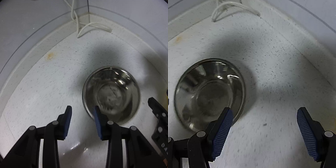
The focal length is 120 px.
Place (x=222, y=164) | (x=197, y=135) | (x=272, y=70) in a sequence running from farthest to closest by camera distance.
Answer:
(x=272, y=70)
(x=222, y=164)
(x=197, y=135)

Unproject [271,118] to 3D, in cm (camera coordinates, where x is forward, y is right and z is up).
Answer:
(19.8, 3.2, -5.7)

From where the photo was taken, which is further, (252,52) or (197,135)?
(252,52)

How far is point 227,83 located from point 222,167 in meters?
0.15

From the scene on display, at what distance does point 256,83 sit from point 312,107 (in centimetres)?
11.1

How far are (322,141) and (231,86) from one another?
0.18m

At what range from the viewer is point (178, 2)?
0.757ft

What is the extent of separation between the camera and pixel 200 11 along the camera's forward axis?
0.30m

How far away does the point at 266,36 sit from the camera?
0.27 metres

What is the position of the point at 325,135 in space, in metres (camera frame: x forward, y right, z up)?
(0.066, 0.048, -0.035)

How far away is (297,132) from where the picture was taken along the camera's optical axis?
183mm

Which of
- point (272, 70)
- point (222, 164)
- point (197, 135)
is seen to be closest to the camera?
point (197, 135)

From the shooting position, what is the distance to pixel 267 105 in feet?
0.68

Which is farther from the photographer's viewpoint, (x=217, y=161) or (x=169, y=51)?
(x=169, y=51)

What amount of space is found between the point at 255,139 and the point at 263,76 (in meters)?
0.11

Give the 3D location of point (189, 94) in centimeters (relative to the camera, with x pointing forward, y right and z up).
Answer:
(21.5, -12.2, -2.2)

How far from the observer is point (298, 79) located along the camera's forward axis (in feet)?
0.73

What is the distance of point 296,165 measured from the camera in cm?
16.1

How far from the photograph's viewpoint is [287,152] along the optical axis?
6.79 inches

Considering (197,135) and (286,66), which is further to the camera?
(286,66)

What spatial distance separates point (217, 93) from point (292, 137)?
0.15 metres

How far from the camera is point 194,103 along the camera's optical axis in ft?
0.69

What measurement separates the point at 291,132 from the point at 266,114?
0.05 meters
